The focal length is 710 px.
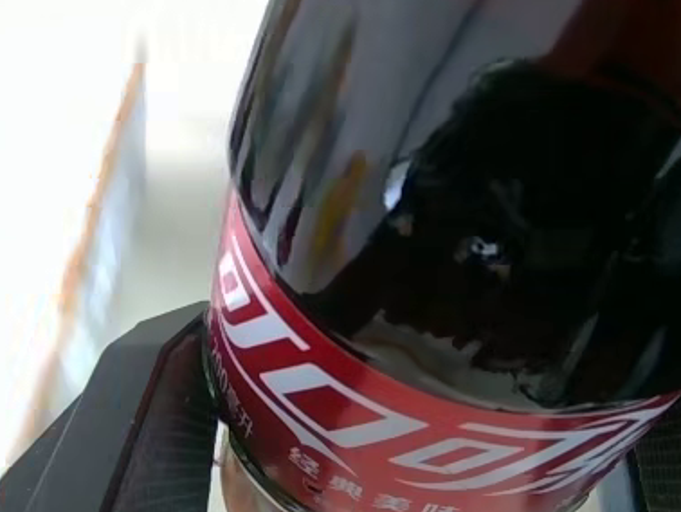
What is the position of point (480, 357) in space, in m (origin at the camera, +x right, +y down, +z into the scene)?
(0.011, 0.008, 0.056)

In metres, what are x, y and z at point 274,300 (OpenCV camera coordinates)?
(-0.006, 0.004, 0.062)

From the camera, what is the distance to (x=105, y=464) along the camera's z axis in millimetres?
63

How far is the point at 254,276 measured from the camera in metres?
0.064

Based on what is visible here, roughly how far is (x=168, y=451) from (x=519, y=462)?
3.4 cm

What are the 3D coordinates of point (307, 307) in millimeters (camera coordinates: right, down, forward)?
(-3, 4, 60)

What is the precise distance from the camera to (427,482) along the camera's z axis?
0.065 meters

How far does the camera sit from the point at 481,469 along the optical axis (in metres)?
0.063

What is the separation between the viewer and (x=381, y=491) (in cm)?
6.7

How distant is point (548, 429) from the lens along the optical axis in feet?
0.199

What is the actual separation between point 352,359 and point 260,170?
18 mm

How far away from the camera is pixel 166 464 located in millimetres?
70

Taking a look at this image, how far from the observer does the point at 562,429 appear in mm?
61

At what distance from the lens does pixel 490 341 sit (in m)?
0.056
